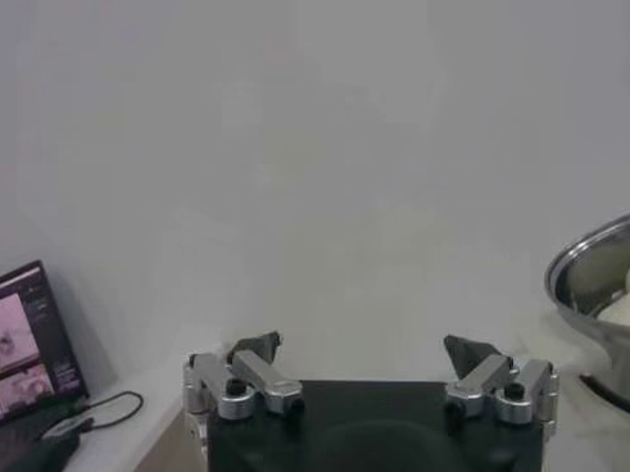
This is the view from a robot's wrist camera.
What depth does the camera see point (155, 429) at?
A. 72 centimeters
B. 51 centimeters
=> B. 51 centimeters
Calculate the distance from point (98, 453) to point (82, 72).
A. 7 centimeters
B. 58 centimeters
C. 29 centimeters
D. 14 centimeters
=> B. 58 centimeters
What is the distance between the camera and point (82, 72)?
A. 73 centimeters
B. 36 centimeters
=> A. 73 centimeters
How far do you reckon point (539, 246) is from point (462, 196)?
A. 29 centimeters
B. 14 centimeters
=> B. 14 centimeters
Point (98, 453) vs point (427, 180), which is nearer the lens?
A. point (427, 180)
B. point (98, 453)
=> B. point (98, 453)
Tell me the distance from the viewpoint to point (462, 196).
A. 64 centimeters
B. 33 centimeters
C. 124 centimeters
=> A. 64 centimeters
